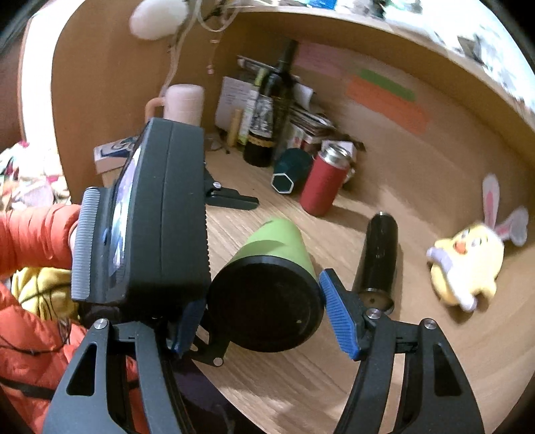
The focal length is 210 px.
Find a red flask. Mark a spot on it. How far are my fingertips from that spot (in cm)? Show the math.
Where the fingertips would meet: pixel (265, 278), depth ~ 12.9 cm
Red flask: pixel (329, 171), depth ~ 31.3 cm
Forward = object depth - fingertip depth = 31.3 - 12.9 = 18.4 cm
Right of the fingertips ~ 10.6 cm
Down from the fingertips ~ -11.8 cm
Straight-line distance = sqrt(forward**2 + right**2 + down**2) = sqrt(18.4**2 + 10.6**2 + (-11.8)**2) = 24.3 cm
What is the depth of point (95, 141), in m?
0.310
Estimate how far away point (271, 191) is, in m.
0.401
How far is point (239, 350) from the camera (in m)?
0.181
